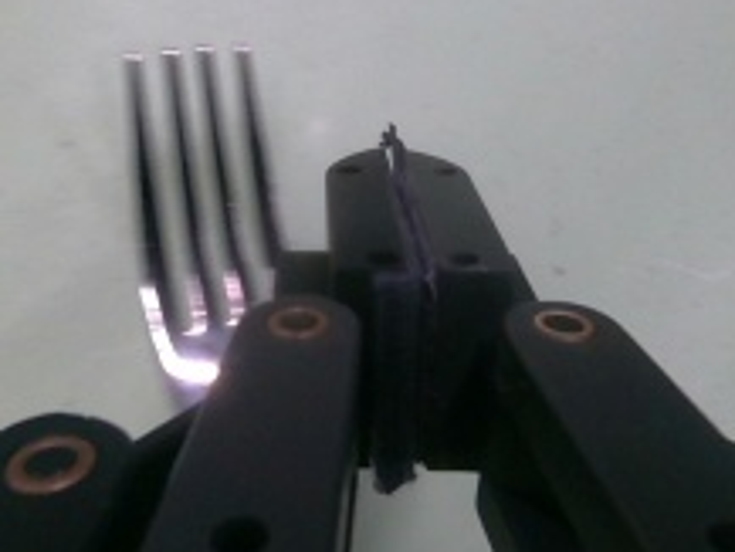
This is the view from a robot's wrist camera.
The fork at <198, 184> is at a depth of 12.2 cm.
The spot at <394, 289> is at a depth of 8.6 cm.
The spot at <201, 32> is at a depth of 12.8 cm.
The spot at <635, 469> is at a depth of 6.2 cm.
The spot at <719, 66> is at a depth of 16.3 cm.
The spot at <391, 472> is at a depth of 9.2 cm.
